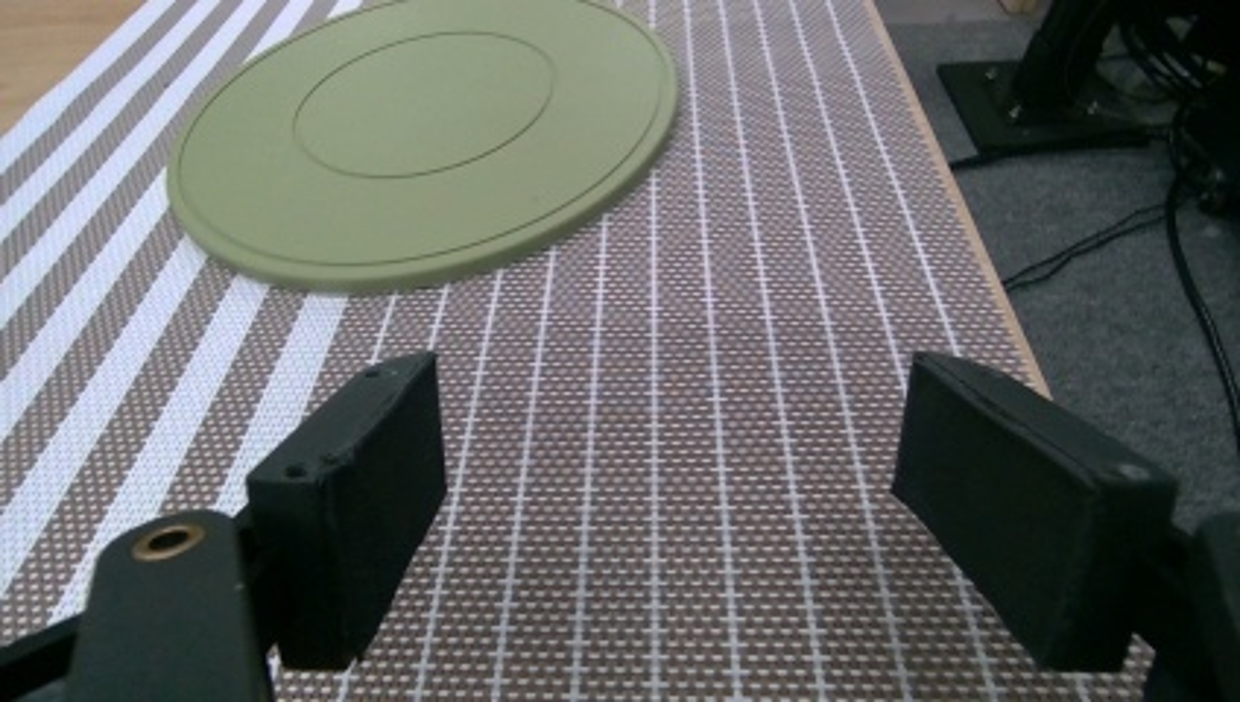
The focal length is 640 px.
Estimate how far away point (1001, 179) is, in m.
1.17
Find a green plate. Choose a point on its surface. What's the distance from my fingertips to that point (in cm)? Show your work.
Where the fingertips would meet: at (668, 387), depth ≈ 11.2 cm
Green plate: at (437, 130), depth ≈ 19.4 cm
Forward = object depth - fingertip depth = 19.4 - 11.2 = 8.2 cm
Right of the fingertips ≈ -6.4 cm
Down from the fingertips ≈ -7.4 cm
Distance = sqrt(forward^2 + right^2 + down^2) = sqrt(8.2^2 + (-6.4)^2 + (-7.4)^2) = 12.8 cm
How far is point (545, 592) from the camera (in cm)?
11.1
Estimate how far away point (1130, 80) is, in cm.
128.5
